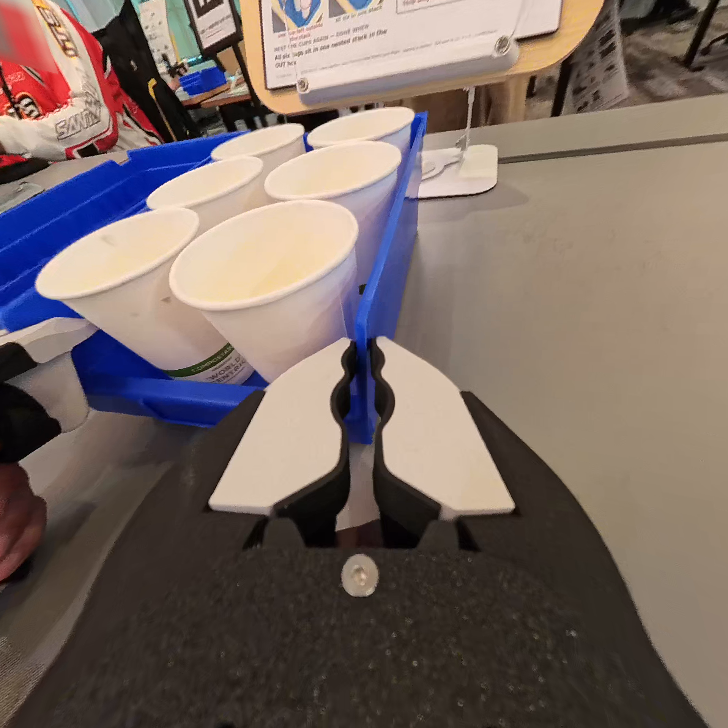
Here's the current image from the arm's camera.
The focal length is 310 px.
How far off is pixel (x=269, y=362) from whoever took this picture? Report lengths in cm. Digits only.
14.9

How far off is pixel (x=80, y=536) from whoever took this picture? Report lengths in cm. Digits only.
18.6

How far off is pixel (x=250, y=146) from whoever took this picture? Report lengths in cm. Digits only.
27.3

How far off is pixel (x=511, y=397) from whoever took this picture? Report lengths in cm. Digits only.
19.3

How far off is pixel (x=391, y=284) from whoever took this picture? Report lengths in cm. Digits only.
17.7

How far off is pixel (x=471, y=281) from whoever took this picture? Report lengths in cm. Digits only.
27.3

